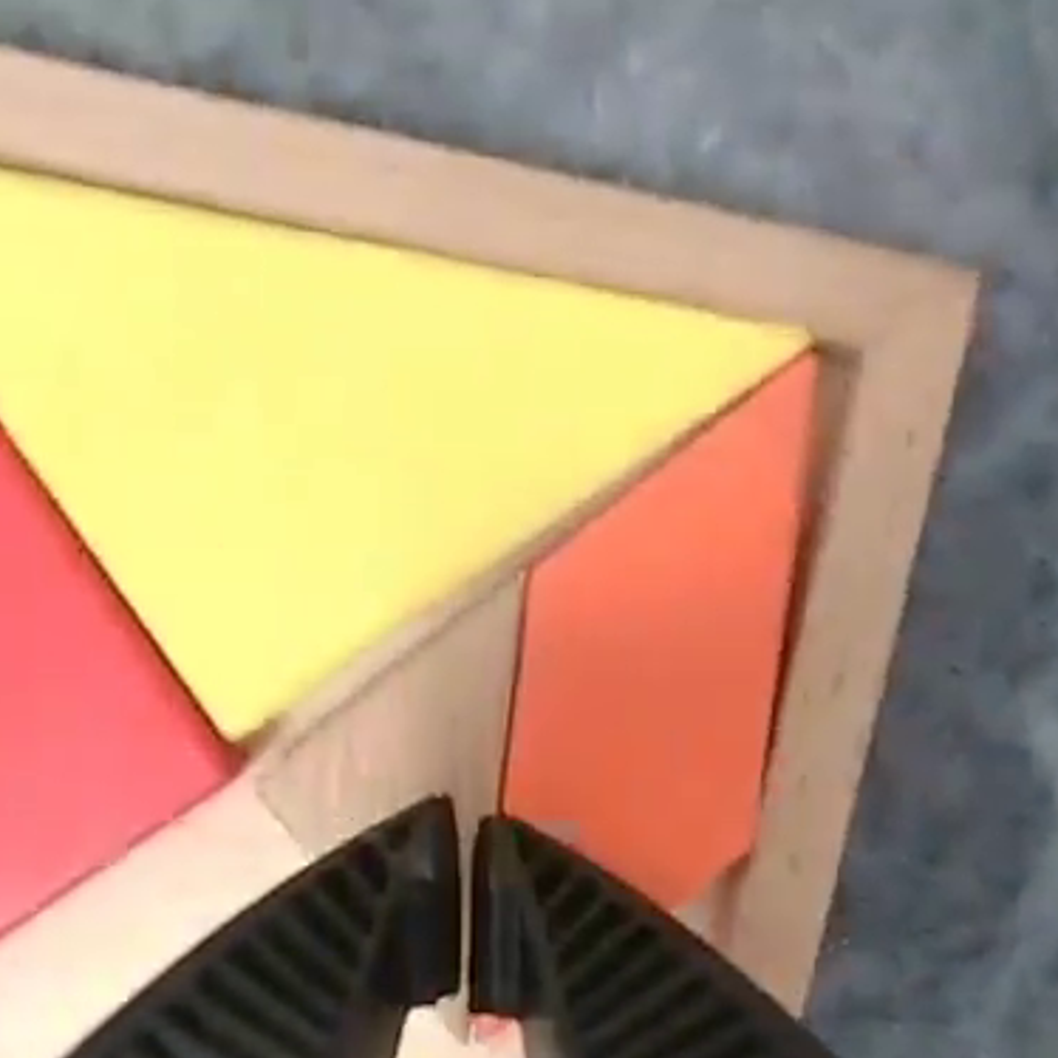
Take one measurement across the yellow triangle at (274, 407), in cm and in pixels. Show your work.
Real span ≈ 4.7 cm
Edges: (212, 718), (310, 233)
Span in the image = √((310 - 212)² + (718 - 233)²) = 495 px
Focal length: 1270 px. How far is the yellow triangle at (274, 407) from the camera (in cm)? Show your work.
Depth = focal length × real span / span in the image = 1270 × 4.7 / 495 = 12.1 cm
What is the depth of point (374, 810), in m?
0.132
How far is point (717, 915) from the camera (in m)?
0.132
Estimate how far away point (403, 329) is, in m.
0.120
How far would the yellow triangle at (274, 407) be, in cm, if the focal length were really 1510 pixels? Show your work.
Depth = focal length × real span / span in the image = 1510 × 4.7 / 495 = 14.3 cm
